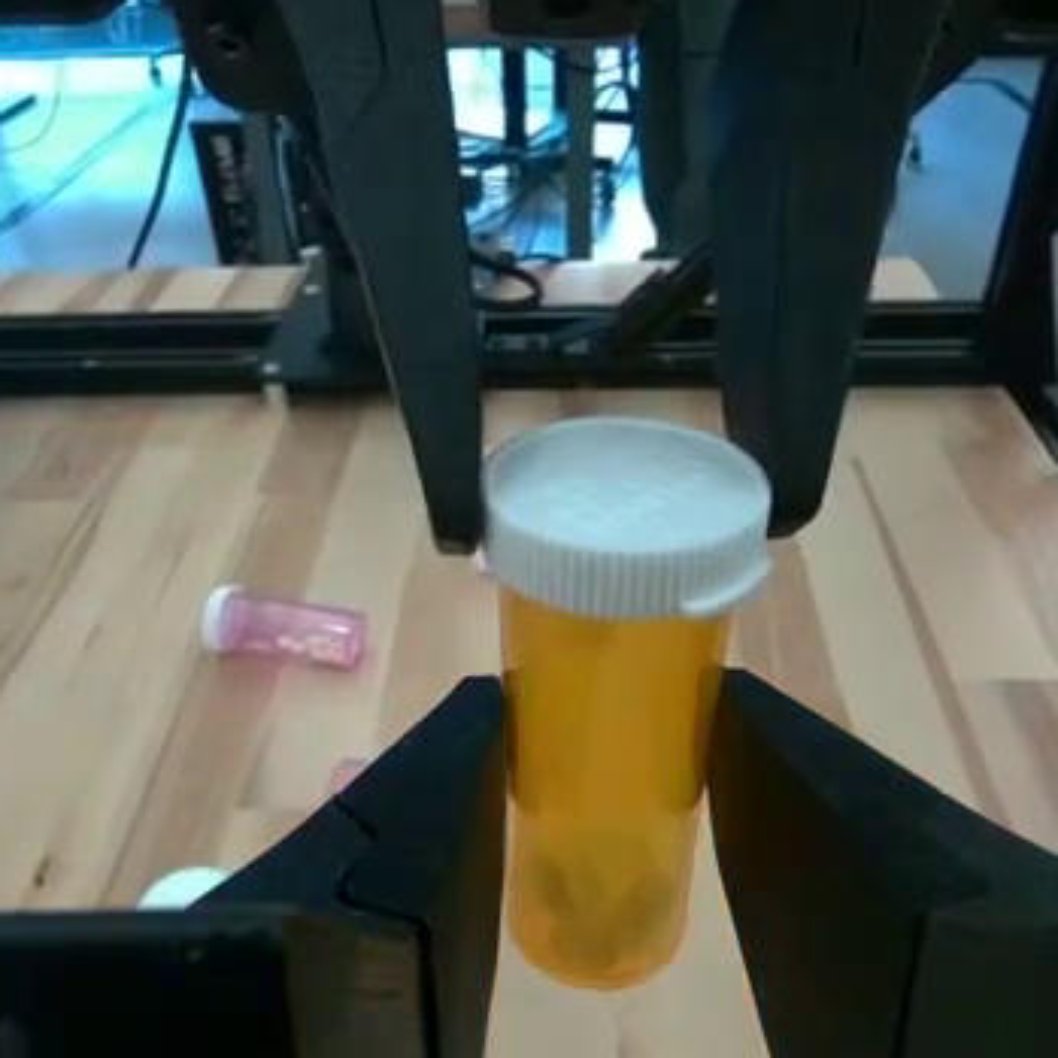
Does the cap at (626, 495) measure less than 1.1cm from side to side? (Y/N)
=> N
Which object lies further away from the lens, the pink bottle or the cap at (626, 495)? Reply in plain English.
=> The pink bottle.
